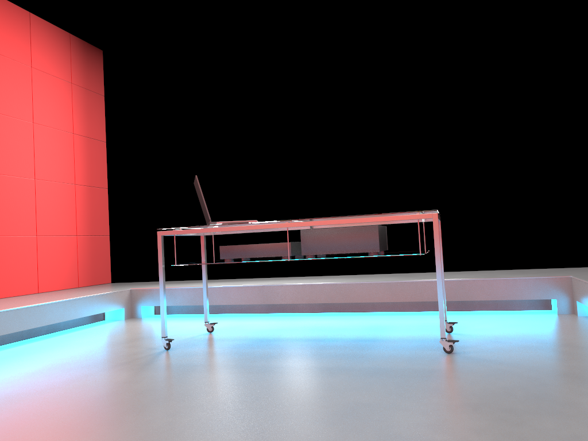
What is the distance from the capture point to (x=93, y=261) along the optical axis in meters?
5.13

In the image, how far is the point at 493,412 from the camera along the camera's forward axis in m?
1.61

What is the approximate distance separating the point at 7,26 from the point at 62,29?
70cm

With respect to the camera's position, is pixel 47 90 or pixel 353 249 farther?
pixel 47 90

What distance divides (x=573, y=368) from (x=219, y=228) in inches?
70.7

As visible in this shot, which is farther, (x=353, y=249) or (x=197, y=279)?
(x=197, y=279)

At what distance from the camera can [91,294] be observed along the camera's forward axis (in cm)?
402

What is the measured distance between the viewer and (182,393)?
6.58 ft

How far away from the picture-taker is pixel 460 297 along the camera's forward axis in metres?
3.58

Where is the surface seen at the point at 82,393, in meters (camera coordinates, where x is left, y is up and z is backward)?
(0.87, -0.71, -2.08)

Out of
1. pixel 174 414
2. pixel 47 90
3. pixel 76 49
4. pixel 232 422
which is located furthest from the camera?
pixel 76 49

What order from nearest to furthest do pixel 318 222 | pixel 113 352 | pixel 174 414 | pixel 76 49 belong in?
1. pixel 174 414
2. pixel 318 222
3. pixel 113 352
4. pixel 76 49

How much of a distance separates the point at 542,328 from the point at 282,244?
1.57m

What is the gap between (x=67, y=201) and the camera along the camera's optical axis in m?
4.84

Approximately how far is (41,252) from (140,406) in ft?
10.3

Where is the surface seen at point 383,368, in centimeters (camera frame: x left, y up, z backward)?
(-39, -64, -221)

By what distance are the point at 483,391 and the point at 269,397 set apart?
78 cm

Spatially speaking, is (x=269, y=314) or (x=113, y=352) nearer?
(x=113, y=352)

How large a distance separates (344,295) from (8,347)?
7.50 feet

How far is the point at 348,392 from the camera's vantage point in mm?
1896

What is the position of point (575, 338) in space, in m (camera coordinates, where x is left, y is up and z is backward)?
(-1.44, -0.61, -2.62)

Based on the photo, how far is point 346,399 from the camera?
1.81 m

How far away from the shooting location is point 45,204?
4.57 meters
